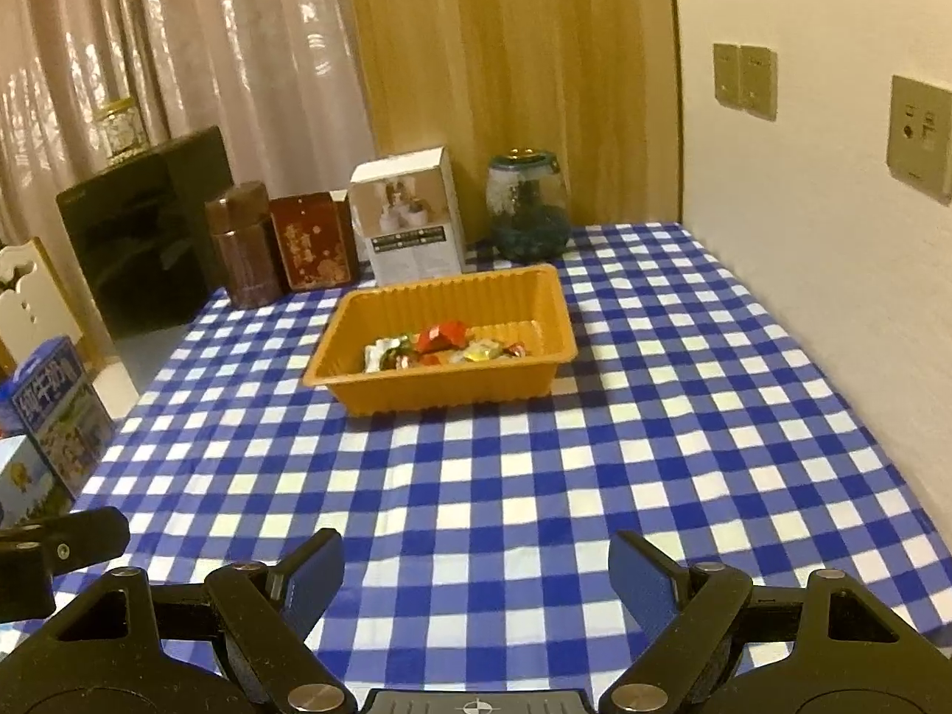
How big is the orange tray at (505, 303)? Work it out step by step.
True size ≈ 27.2 cm
Opposite edges: (313, 358), (571, 327)
Size in pixels = sqrt((571 - 313)^2 + (358 - 327)^2) = 260 px
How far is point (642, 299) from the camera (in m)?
0.70
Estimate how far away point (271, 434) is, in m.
0.58
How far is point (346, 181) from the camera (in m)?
1.66
